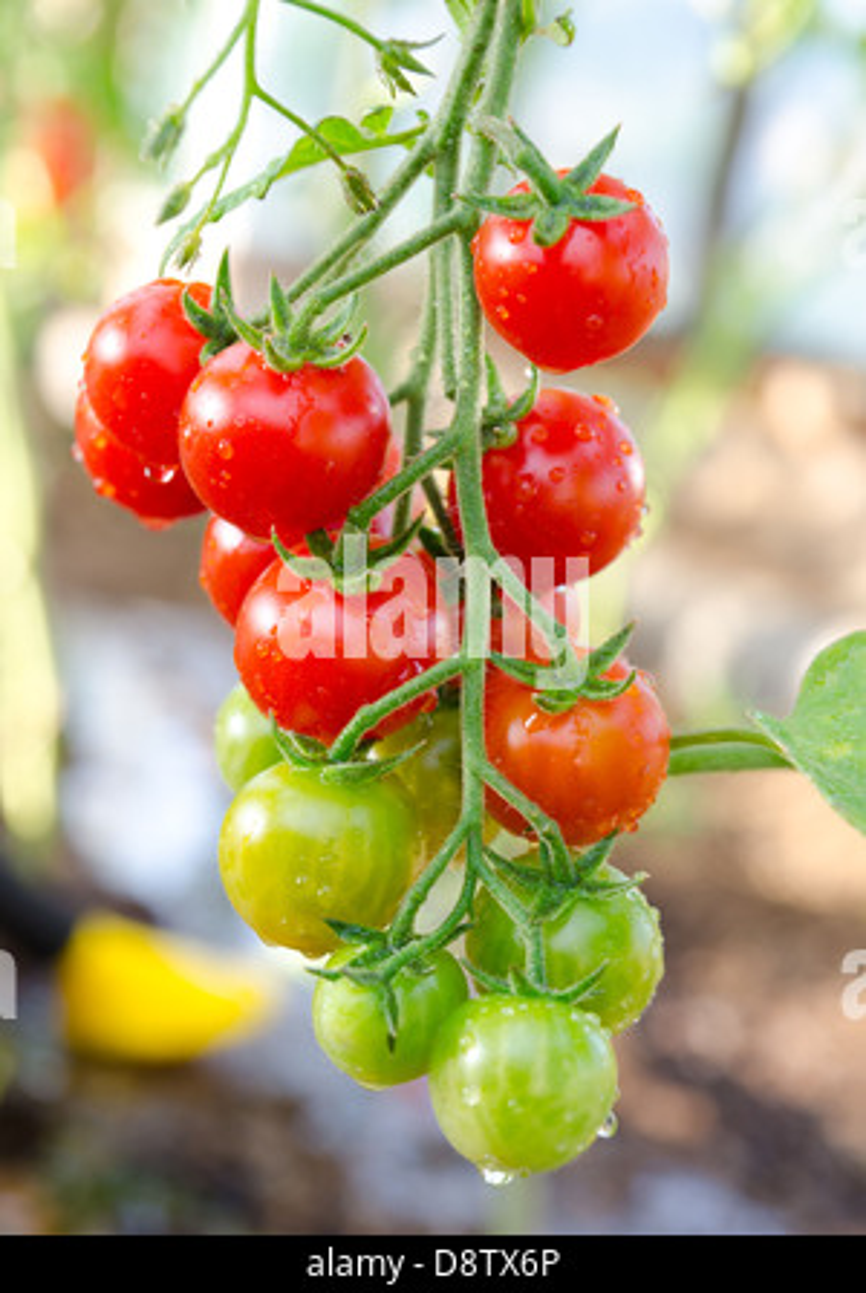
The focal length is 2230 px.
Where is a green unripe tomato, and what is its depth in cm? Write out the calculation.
Pixel: (316, 855)
Edges: (220, 873), (417, 838)
Size in pixels = √((417 − 220)² + (873 − 838)²) = 200 px
Actual size ≈ 2.8 cm
Distance = focal length × actual size / size in pixels = 2230 × 2.8 / 200 = 31.2 cm
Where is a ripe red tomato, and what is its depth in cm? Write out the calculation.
Pixel: (339, 645)
Edges: (238, 671), (451, 619)
Size in pixels = √((451 − 238)² + (671 − 619)²) = 219 px
Actual size ≈ 3.1 cm
Distance = focal length × actual size / size in pixels = 2230 × 3.1 / 219 = 31.6 cm
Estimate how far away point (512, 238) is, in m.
0.303
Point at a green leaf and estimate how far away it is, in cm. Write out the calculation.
Pixel: (287, 168)
Edges: (163, 258), (420, 114)
Size in pixels = √((420 − 163)² + (258 − 114)²) = 295 px
Actual size ≈ 4.5 cm
Distance = focal length × actual size / size in pixels = 2230 × 4.5 / 295 = 34.0 cm
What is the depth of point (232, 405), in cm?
30.8
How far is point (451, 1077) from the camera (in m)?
0.302
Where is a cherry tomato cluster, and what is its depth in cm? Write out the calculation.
Pixel: (344, 662)
Edges: (353, 359), (509, 1173)
Size in pixels = √((509 − 353)² + (1173 − 359)²) = 829 px
Actual size ≈ 11.6 cm
Distance = focal length × actual size / size in pixels = 2230 × 11.6 / 829 = 31.2 cm
